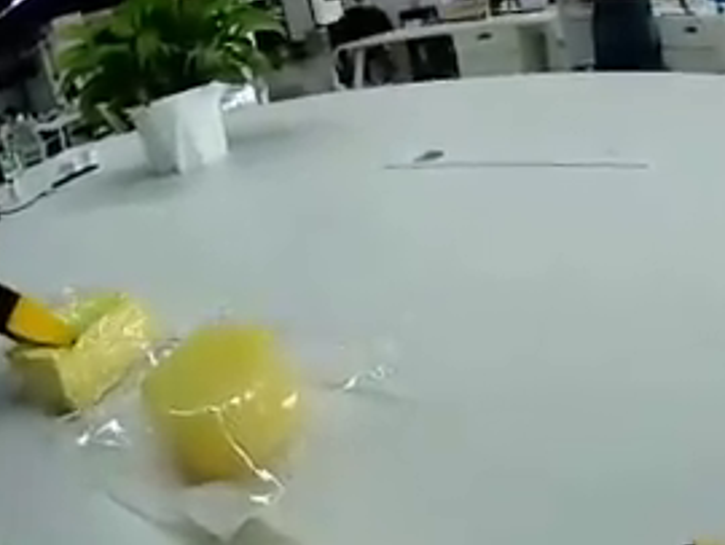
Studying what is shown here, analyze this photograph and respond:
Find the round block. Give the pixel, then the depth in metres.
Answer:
(224, 401), 0.235 metres

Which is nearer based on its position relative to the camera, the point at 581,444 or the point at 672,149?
the point at 581,444

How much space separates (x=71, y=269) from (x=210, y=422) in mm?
453

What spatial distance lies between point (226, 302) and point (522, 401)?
247mm

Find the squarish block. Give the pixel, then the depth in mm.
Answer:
(92,353), 330 mm

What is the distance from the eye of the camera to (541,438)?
0.232 metres

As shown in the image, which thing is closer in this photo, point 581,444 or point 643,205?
point 581,444

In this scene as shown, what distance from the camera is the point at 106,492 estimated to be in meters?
0.248

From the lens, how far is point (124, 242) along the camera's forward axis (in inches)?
24.67

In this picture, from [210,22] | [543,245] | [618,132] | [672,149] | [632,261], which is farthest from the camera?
[210,22]

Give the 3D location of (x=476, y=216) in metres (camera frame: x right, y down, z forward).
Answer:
(0.098, -0.049, 0.480)

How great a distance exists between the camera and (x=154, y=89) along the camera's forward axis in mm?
826

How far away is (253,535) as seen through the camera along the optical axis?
0.694ft

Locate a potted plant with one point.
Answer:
(173,52)

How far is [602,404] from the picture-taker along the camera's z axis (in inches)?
9.50

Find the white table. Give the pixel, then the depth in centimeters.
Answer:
[635, 347], 27.4 centimeters

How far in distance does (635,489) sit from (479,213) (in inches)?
12.65

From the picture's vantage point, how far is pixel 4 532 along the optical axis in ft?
0.740

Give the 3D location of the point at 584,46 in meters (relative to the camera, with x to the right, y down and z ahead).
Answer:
(1.274, -1.311, 2.909)

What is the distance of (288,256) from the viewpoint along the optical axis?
478 millimetres

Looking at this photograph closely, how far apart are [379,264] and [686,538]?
30.2 cm
